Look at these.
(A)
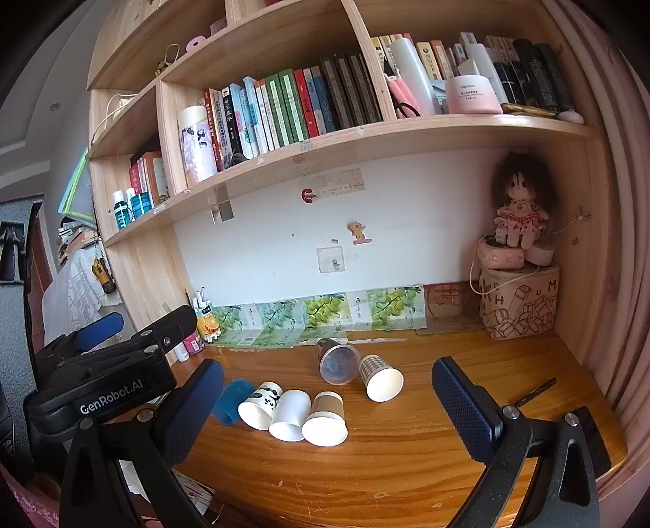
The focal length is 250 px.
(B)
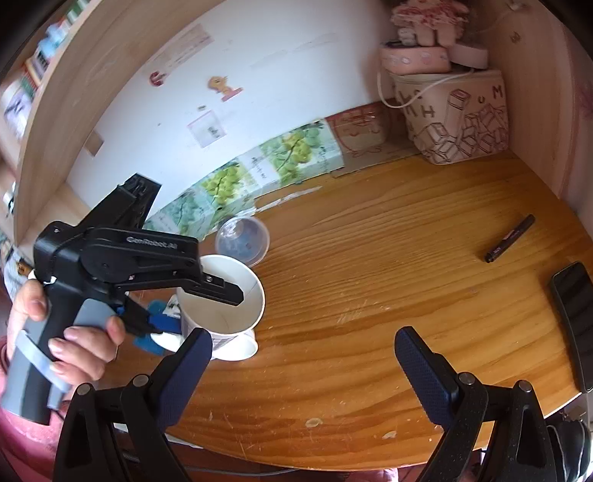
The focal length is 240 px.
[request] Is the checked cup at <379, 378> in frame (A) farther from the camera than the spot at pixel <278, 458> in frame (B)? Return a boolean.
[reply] True
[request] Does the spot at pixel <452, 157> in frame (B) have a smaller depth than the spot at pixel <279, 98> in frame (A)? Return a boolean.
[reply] True
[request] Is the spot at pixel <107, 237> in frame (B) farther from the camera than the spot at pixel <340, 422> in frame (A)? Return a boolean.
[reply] False
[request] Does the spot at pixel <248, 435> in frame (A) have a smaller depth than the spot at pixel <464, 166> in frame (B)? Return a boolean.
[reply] False
